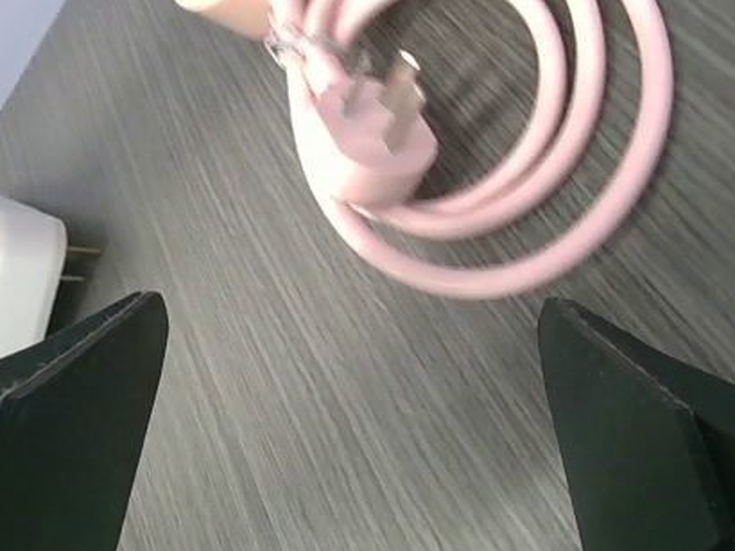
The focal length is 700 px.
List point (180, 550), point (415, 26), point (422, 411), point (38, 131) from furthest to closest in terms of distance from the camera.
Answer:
point (38, 131)
point (180, 550)
point (415, 26)
point (422, 411)

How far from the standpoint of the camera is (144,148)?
32.2 centimetres

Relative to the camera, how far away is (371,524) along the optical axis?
209mm

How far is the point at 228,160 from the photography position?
279 mm

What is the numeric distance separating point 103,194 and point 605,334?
0.284 metres

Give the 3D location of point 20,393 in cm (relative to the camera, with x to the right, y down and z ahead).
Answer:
(-4.4, 1.5, 8.9)

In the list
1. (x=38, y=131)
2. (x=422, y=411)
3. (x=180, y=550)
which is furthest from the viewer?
(x=38, y=131)

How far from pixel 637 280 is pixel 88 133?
0.963 feet

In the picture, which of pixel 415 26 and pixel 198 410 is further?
pixel 198 410

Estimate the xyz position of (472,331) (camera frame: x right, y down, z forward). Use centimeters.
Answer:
(2.9, 1.5, 19.6)

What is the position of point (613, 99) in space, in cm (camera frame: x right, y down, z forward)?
(6.4, -4.5, 17.9)

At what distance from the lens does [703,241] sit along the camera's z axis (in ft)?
0.526

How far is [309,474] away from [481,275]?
89mm

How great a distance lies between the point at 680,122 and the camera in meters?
0.167

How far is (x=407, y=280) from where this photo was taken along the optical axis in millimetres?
197

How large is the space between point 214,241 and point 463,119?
11.8cm

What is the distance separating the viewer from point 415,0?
22.8cm

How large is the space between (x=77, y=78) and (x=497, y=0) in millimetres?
264

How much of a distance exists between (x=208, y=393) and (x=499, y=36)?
0.163 metres

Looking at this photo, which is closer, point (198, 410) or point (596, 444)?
point (596, 444)

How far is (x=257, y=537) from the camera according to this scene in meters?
0.238

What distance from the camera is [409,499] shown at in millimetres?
202
